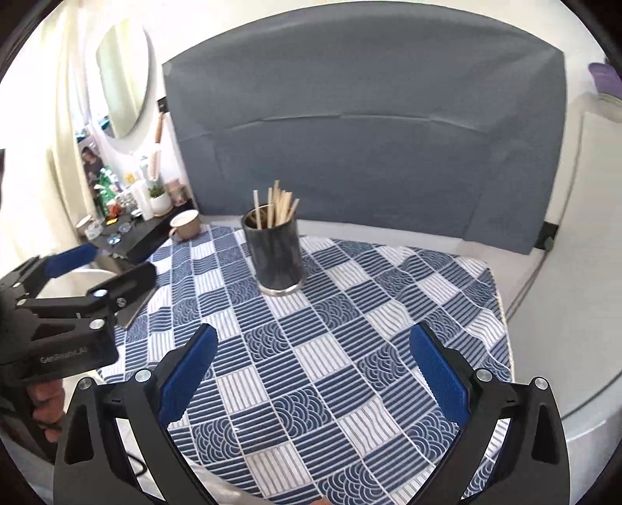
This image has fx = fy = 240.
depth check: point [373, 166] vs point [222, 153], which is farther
point [222, 153]
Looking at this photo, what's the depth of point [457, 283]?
0.470 meters
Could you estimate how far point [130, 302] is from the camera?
0.105 meters
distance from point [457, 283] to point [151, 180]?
0.970 meters
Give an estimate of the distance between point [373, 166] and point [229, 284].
0.447 meters
